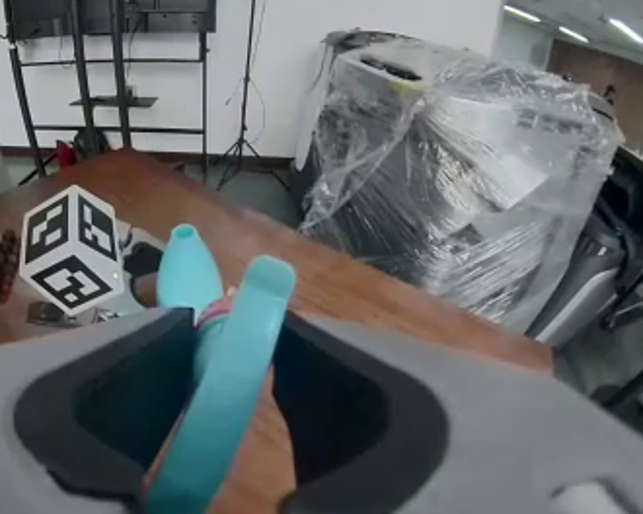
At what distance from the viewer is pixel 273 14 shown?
1167mm

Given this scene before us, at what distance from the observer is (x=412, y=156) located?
0.53m

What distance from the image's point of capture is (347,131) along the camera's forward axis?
613mm

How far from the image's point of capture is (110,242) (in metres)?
0.21

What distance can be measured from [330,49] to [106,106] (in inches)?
46.50

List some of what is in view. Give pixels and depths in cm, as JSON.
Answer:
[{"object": "bottle", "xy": [189, 263], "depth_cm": 27.0}]

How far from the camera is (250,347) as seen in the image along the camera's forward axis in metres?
0.09

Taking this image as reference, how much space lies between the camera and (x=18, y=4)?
551 mm

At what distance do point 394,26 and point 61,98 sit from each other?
6.827 ft

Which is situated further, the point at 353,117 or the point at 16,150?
the point at 16,150

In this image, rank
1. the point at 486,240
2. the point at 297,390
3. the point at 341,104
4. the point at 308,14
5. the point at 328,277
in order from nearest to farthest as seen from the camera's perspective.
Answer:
the point at 297,390 → the point at 328,277 → the point at 486,240 → the point at 341,104 → the point at 308,14

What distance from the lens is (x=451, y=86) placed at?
0.41 m

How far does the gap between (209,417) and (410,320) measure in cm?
40.3

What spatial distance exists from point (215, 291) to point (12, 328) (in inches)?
11.06

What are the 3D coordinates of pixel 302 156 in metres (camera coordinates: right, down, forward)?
(-0.091, -0.565, 1.635)

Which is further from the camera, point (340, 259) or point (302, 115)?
point (302, 115)

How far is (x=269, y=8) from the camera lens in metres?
1.14

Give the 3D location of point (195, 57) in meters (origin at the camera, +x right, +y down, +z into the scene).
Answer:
(-0.615, -1.014, 1.179)
